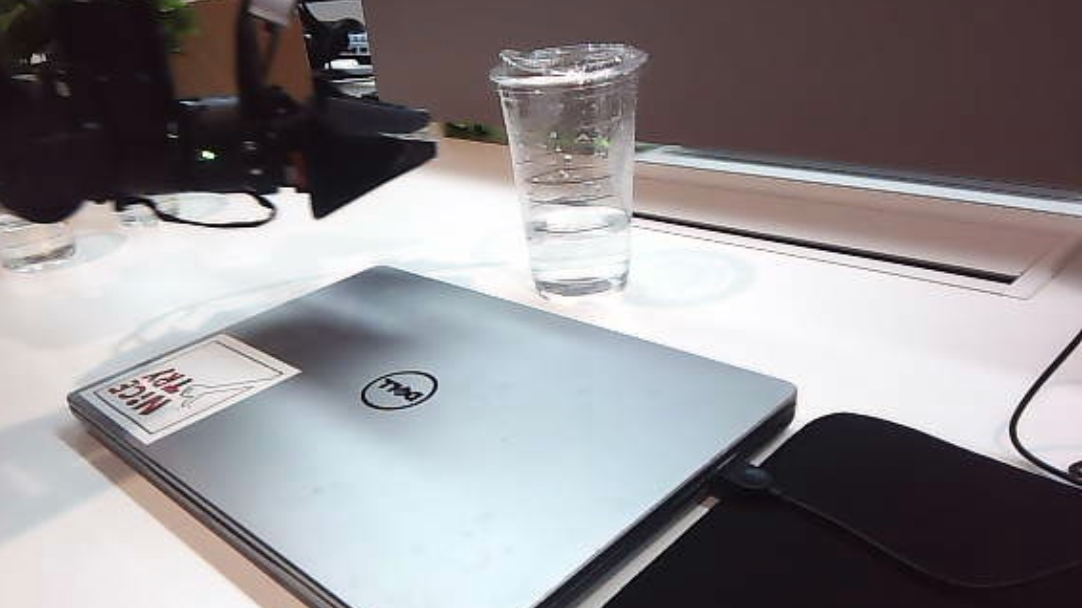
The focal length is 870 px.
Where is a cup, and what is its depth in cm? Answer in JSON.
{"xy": [566, 94], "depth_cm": 49.5}
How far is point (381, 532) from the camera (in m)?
0.35
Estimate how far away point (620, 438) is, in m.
0.39
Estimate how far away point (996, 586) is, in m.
0.30
